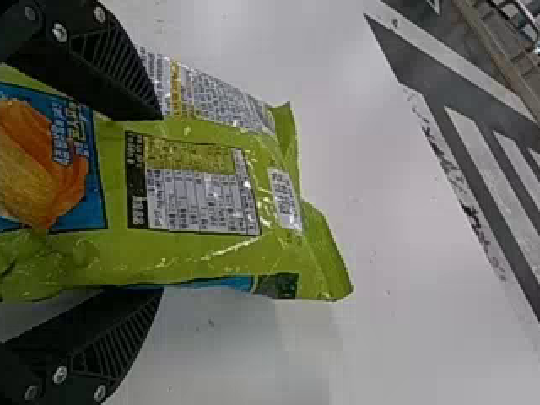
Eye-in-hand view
- camera range to the green bag at [193, 257] (cm): 17
